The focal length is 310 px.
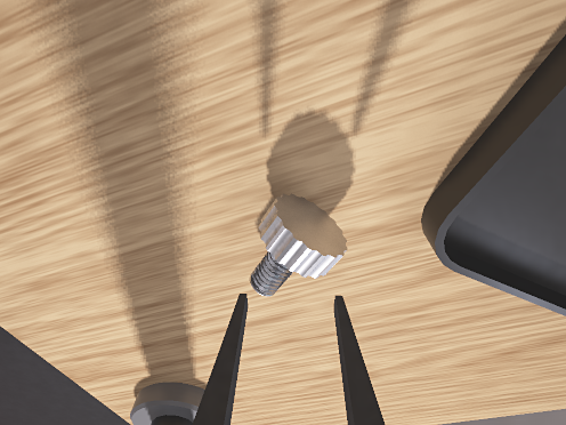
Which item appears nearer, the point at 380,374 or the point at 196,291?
the point at 196,291

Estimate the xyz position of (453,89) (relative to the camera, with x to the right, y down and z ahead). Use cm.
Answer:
(8.4, -6.0, 15.1)

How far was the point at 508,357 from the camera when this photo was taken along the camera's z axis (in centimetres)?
27.2

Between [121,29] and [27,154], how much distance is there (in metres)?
0.10

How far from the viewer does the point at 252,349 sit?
0.899 feet

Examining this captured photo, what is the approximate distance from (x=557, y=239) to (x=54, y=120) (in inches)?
12.09

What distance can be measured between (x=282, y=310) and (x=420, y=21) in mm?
205

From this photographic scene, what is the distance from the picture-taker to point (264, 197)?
188 millimetres

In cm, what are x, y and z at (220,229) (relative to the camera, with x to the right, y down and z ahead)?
(-4.1, 1.1, 20.2)

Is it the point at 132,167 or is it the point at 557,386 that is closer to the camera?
the point at 132,167

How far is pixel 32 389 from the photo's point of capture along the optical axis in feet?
6.20

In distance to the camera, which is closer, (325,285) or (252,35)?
(252,35)

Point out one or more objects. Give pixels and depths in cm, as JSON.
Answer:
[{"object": "bolt", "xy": [296, 243], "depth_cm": 14.9}]

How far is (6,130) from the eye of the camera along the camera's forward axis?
169 millimetres

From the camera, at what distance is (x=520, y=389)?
30.1cm

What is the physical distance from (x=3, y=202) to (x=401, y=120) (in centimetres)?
24.4

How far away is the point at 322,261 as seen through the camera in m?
0.15

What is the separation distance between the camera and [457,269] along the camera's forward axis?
0.611 ft
